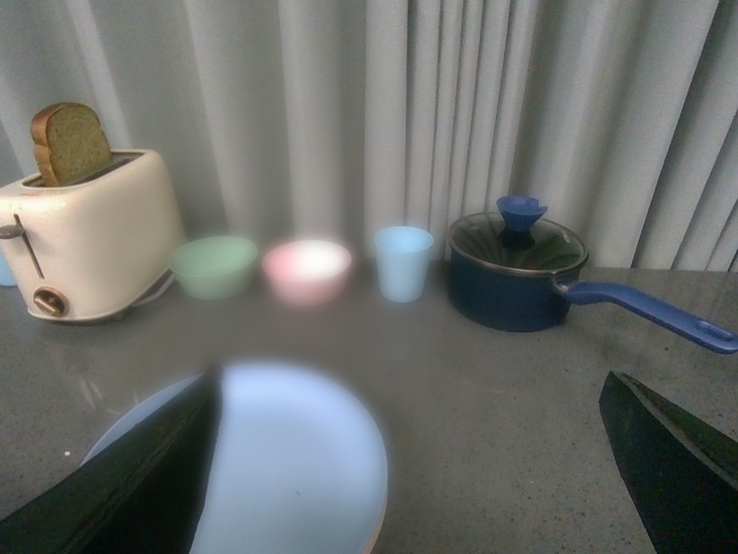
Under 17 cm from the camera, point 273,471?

no

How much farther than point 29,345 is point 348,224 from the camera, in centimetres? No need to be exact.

19

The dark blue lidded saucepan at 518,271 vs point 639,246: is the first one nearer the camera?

yes

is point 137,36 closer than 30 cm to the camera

no

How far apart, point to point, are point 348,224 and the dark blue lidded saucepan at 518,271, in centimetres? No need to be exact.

29

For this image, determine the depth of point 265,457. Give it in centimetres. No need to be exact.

38

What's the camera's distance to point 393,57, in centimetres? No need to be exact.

54

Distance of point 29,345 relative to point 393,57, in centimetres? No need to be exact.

54

